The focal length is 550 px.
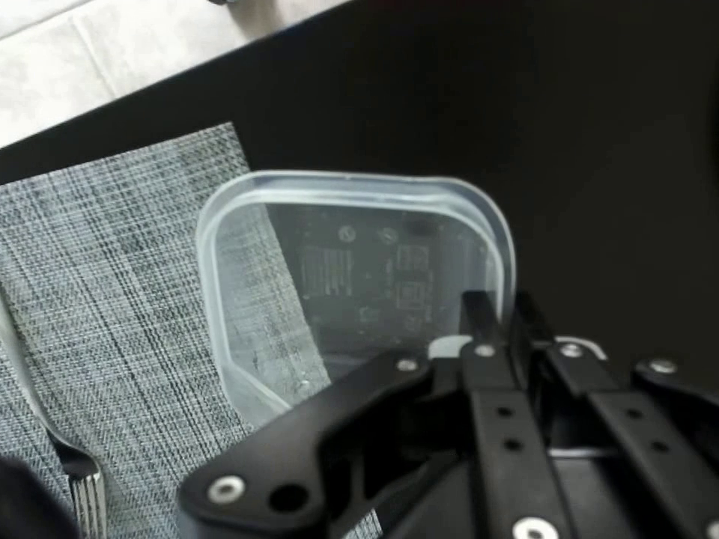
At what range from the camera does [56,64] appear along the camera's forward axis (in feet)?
3.27

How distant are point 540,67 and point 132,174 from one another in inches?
7.57

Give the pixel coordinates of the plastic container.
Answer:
[360,277]

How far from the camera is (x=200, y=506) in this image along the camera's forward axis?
0.266 feet

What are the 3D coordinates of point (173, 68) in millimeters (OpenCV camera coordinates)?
(-322, -350, 980)

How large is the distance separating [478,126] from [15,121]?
107.0cm

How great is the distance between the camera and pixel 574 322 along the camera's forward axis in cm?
27.7

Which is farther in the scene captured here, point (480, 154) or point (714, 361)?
point (714, 361)

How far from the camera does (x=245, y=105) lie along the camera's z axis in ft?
0.83

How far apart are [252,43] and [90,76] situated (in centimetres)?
90.1

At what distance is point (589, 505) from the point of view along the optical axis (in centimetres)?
8.2

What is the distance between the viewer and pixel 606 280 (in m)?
0.27

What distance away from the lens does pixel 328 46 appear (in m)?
0.24

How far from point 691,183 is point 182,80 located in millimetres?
237

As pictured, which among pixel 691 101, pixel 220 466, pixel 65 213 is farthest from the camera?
pixel 65 213

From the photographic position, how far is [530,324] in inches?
5.61

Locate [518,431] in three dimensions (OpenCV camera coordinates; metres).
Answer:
(0.027, 0.027, 0.091)

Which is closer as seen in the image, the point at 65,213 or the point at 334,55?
the point at 334,55
